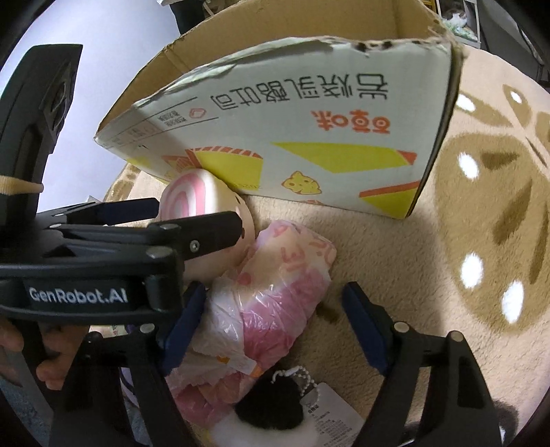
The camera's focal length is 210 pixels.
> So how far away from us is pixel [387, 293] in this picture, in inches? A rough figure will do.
4 inches
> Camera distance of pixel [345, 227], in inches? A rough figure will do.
5 inches
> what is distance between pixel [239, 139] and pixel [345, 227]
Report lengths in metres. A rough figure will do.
0.08 metres
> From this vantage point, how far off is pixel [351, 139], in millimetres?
66 millimetres
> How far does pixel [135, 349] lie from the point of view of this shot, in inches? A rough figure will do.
2 inches
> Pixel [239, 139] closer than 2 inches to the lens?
No
